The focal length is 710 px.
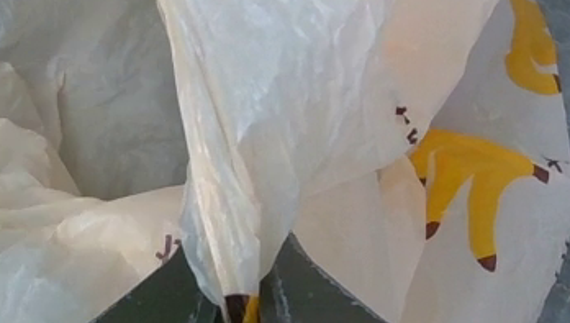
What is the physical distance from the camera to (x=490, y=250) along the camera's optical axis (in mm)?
292

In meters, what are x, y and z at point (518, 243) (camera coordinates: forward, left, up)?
(0.298, -0.096, -0.034)

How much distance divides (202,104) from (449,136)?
0.732 feet

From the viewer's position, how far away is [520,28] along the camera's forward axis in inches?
13.68

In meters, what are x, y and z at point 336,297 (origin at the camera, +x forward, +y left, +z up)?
(0.093, -0.007, -0.018)

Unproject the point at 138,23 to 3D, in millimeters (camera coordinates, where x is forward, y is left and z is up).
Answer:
(333, 70, 66)

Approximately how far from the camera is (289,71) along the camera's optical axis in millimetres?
110

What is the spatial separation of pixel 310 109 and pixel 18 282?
0.367 ft

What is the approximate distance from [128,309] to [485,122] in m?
0.264

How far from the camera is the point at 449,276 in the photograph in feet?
0.928

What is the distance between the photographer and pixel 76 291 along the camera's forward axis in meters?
0.185

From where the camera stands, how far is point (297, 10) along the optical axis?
0.114 meters

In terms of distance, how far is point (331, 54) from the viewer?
11.4 cm

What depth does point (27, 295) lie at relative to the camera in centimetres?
18.3

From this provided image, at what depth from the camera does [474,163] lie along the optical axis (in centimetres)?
30.7
